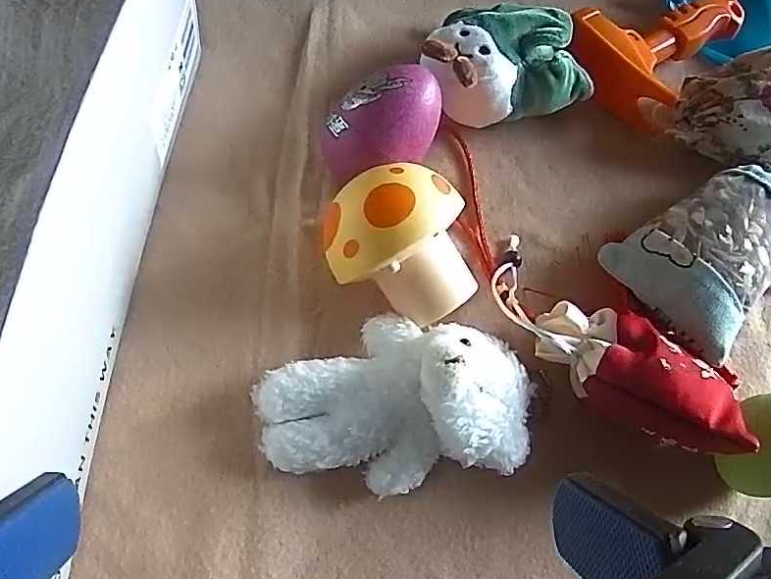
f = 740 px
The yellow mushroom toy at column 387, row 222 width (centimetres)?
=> About 5.3 cm
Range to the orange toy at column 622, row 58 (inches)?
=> About 14.3 in
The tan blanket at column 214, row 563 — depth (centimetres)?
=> About 29.1 cm
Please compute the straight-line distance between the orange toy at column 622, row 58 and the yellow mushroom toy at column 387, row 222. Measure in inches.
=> About 7.2 in
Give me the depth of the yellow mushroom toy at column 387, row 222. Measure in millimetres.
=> About 295 mm
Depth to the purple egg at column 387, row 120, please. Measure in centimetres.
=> About 32.9 cm
